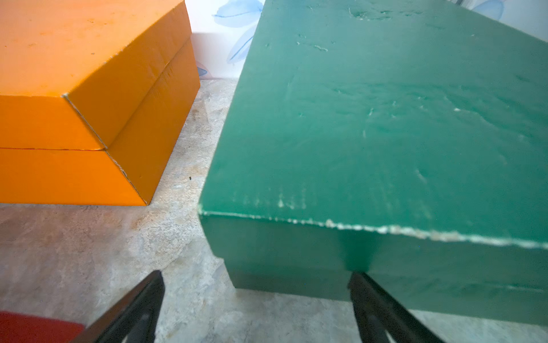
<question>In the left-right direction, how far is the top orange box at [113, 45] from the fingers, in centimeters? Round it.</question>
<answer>12 cm left</answer>
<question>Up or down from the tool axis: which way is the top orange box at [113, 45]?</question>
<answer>Up</answer>
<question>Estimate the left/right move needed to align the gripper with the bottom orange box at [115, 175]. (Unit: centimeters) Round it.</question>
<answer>13 cm left</answer>
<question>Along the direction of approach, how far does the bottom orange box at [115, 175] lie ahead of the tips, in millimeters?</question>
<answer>About 81 mm</answer>
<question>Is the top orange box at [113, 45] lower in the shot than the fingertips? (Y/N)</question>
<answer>N</answer>
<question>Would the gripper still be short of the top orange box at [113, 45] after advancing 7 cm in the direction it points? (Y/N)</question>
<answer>Y</answer>
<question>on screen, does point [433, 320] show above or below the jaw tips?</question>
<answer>Below</answer>
